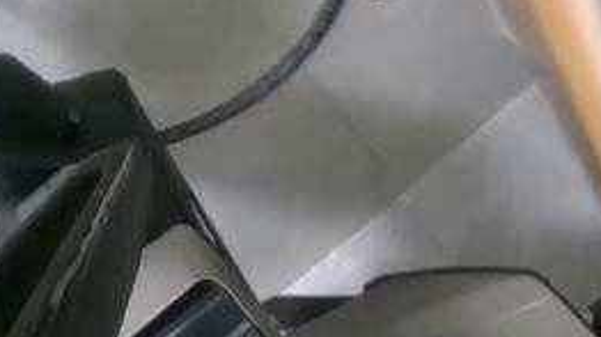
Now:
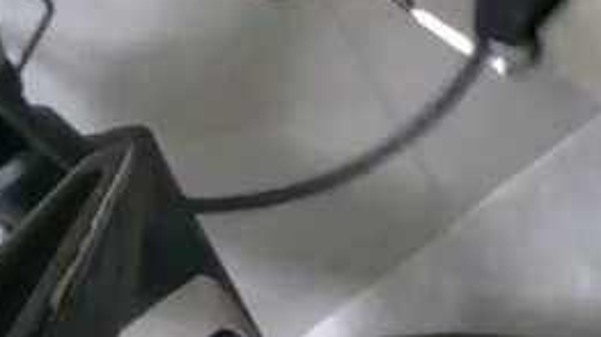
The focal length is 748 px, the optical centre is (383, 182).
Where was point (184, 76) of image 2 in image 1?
[160, 12]
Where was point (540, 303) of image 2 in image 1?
[542, 229]
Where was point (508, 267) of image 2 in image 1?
[508, 193]
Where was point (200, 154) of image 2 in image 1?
[184, 93]
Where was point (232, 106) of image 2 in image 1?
[214, 41]
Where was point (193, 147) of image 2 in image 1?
[177, 86]
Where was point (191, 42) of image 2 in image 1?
out of view
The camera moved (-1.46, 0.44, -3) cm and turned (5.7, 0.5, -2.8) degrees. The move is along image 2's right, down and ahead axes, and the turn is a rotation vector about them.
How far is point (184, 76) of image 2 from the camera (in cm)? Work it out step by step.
Same point in image 1: (160, 12)
Lens distortion: small
With the camera's turn undone = (160, 12) rotated by (-5.7, -0.5, 2.8) degrees = (164, 78)
Parallax in x = 164 - 184 = -20 px
Pixels from centre = 164 - 383 = -219 px
Depth = (focal length * move right - pixels from centre * move ahead) / parallax = (748 * (-1.46) - (-219) * (-3)) / (-20) = (-1092.08 - 657) / (-20) = -1749.08 / (-20) = 87.5 cm
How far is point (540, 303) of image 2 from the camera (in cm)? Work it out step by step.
Same point in image 1: (542, 229)
Lens distortion: small
With the camera's turn undone = (542, 229) rotated by (-5.7, -0.5, 2.8) degrees = (533, 312)
Parallax in y = 312 - 303 = 9 px, too small to triangulate
Depth by eye: about 93.6 cm
